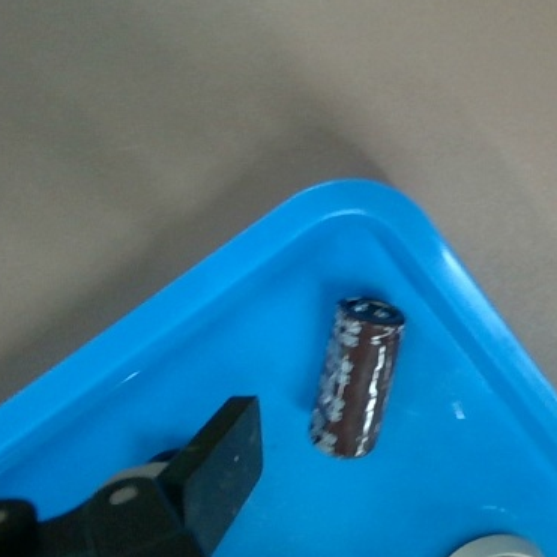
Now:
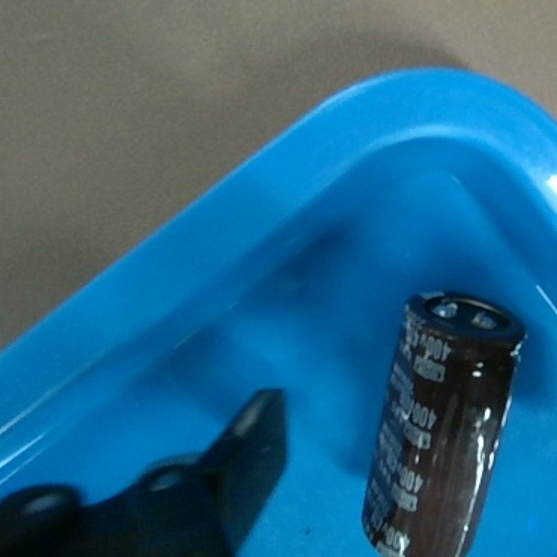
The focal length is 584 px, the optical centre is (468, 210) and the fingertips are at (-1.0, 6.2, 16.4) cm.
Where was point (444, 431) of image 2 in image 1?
[357, 374]
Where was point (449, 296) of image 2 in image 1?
[363, 299]
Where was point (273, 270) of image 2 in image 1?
[251, 290]
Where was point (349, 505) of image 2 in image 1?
[299, 426]
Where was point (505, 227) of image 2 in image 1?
[398, 263]
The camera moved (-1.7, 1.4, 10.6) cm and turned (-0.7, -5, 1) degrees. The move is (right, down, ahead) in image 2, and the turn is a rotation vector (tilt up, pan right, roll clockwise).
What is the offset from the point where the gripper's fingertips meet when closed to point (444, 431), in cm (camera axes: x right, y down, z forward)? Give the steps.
Same point in image 1: (357, 374)
Lens distortion: small
Corrected for the turn = (357, 374) rotated by (0.7, 5, -1) degrees = (412, 366)
Disparity in y = 366 - 431 = -65 px
Pixels from centre = 366 - 210 = 156 px
Depth = (focal length * move down - pixels from centre * move ahead) / disparity = (584 * 1.4 - 156 * 10.6) / (-65) = (817.6 - 1653.6) / (-65) = -836 / (-65) = 12.9 cm
Right of the camera = (x - centre x) * depth / focal length = (444 - 468) * 12.9 / 584 = -0.5 cm
Down from the camera = (y - centre y) * depth / focal length = (431 - 210) * 12.9 / 584 = 4.9 cm
From the fingertips = (right, down, depth) - fingertips = (-0.5, 4.9, 12.9) - (-1.0, 6.2, 16.4) = (0.5, -1.3, -3.5) cm
Would the fingertips close on that exact spot? maybe
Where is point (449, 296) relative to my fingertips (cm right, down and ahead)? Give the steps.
Same point in image 1: (363, 299)
Lens distortion: small
Corrected for the turn = (363, 299) rotated by (0.7, 5, -1) degrees = (417, 292)
Disparity in x = 417 - 449 = -32 px
Pixels from centre = 417 - 468 = -51 px
Depth = (focal length * move right - pixels from centre * move ahead) / disparity = (584 * (-1.7) - (-51) * 10.6) / (-32) = (-992.8 - (-540.6)) / (-32) = -452.2 / (-32) = 14.1 cm
Right of the camera = (x - centre x) * depth / focal length = (449 - 468) * 14.1 / 584 = -0.5 cm
Down from the camera = (y - centre y) * depth / focal length = (296 - 210) * 14.1 / 584 = 2.1 cm
From the fingertips = (right, down, depth) - fingertips = (-0.5, 2.1, 14.1) - (-1.0, 6.2, 16.4) = (0.5, -4.1, -2.3) cm
Would the fingertips close on that exact spot? no
